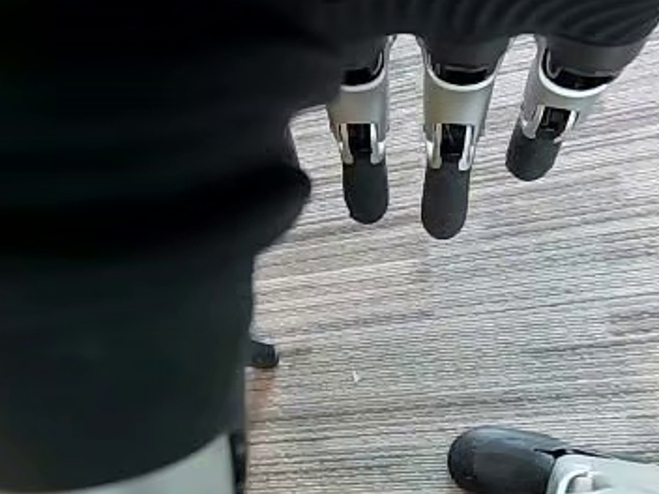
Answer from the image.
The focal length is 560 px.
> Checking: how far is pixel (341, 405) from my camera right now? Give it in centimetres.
It's about 58.3 cm away.
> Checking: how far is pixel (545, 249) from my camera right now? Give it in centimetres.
It's about 54.0 cm away.
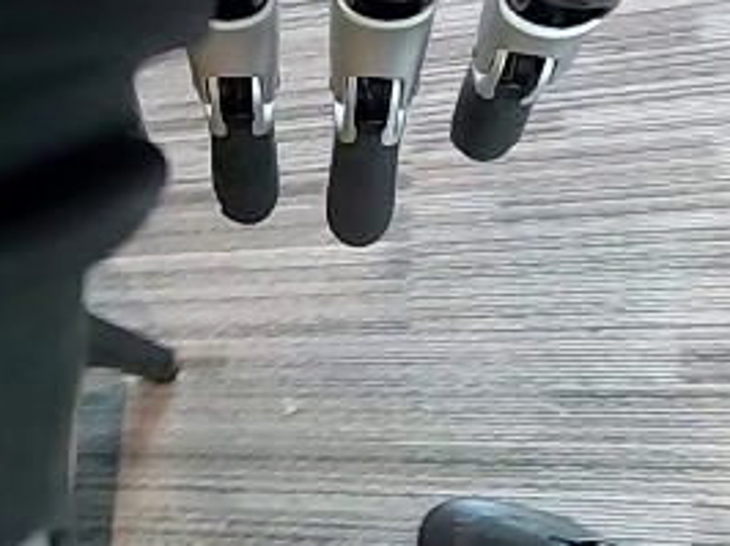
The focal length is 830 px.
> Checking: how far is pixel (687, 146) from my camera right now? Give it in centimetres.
It's about 56.8 cm away.
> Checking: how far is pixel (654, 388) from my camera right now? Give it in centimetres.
It's about 53.5 cm away.
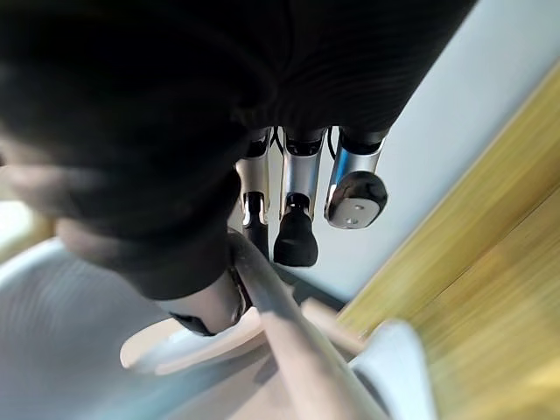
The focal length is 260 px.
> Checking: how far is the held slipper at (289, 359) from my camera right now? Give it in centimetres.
It's about 7.3 cm away.
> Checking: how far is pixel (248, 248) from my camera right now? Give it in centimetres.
It's about 10.3 cm away.
